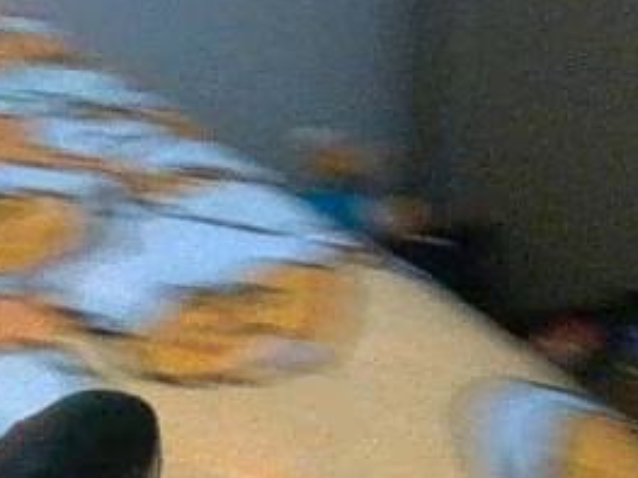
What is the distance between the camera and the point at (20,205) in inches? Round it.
25
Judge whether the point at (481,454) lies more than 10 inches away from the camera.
Yes.
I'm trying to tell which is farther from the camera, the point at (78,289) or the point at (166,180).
point at (166,180)
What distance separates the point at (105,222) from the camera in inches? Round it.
24
